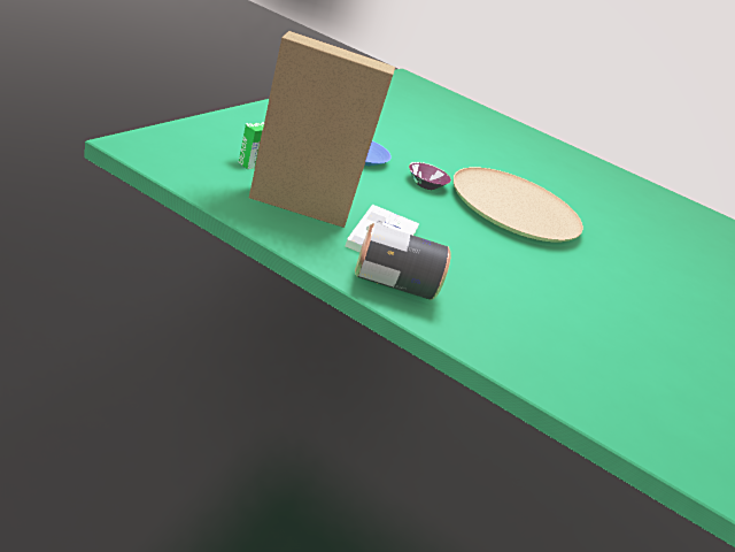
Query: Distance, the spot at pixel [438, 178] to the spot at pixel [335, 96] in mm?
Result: 382 mm
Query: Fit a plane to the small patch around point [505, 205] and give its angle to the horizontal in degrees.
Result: 0 deg
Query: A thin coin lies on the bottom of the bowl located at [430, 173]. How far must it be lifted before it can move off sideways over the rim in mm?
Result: 22 mm
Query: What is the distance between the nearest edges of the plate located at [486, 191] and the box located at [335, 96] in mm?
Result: 243 mm
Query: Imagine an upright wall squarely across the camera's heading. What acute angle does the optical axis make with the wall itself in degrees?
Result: 57 deg
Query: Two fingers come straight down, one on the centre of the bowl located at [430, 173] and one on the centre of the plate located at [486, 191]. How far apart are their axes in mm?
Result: 175 mm
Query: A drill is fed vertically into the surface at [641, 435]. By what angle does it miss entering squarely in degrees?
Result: 0 deg
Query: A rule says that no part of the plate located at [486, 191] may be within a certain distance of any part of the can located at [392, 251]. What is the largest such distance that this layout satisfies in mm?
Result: 243 mm
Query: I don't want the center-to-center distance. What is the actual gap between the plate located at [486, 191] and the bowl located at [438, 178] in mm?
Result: 7 mm
